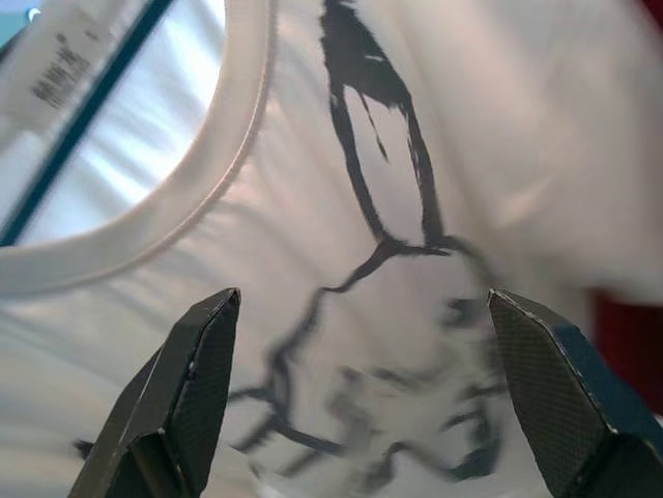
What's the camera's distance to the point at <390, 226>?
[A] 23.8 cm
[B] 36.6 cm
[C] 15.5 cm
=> A
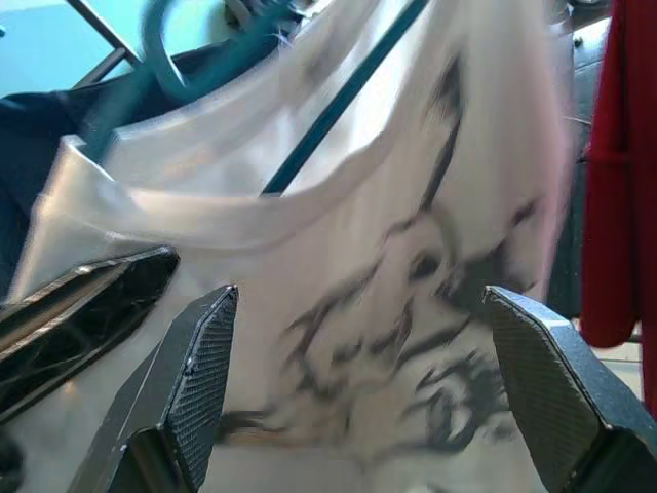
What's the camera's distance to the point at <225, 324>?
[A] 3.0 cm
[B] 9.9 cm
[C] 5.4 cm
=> B
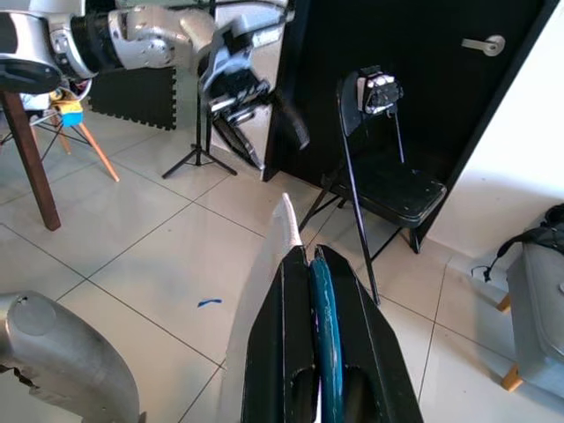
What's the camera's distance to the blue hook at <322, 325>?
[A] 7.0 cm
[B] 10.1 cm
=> A
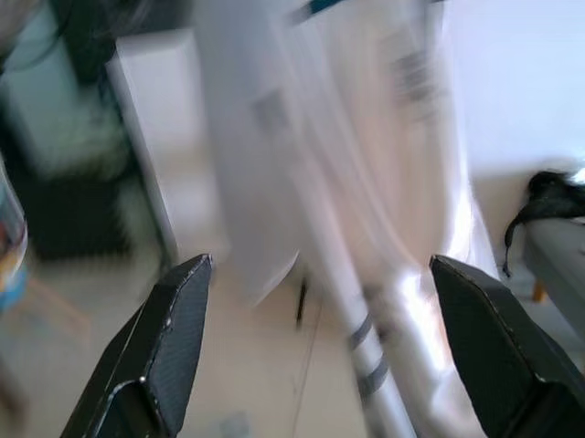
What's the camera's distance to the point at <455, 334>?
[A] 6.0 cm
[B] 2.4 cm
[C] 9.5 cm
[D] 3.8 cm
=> C
